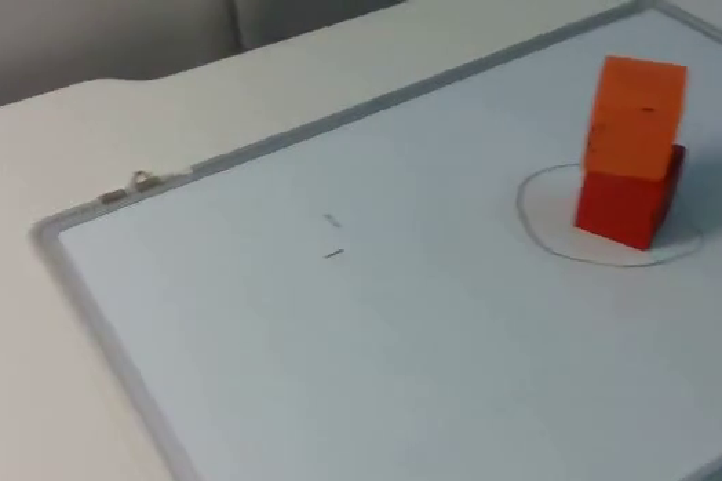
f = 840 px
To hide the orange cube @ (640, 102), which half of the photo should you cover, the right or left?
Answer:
Right.
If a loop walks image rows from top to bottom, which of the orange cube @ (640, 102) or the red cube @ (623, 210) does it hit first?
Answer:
The orange cube.
